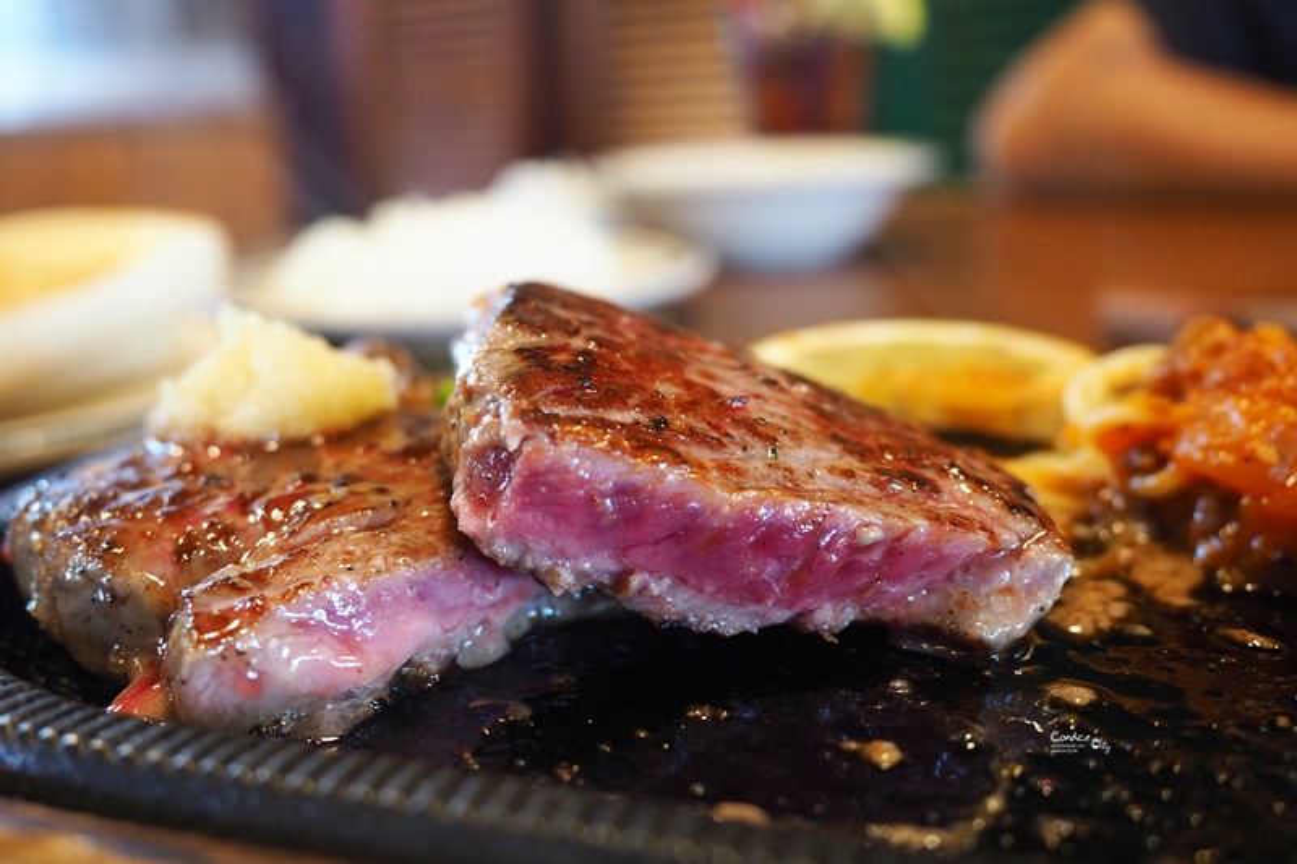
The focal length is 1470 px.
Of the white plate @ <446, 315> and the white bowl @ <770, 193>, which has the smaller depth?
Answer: white plate
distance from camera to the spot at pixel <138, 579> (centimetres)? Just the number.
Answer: 29.5
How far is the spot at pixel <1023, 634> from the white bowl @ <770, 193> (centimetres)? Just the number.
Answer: 36.1
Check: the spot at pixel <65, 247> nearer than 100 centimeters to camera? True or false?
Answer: true
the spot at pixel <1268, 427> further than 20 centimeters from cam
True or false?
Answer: true
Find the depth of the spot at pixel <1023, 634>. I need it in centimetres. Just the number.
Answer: 30.4
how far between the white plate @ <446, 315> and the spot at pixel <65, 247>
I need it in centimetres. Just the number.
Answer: 13.3
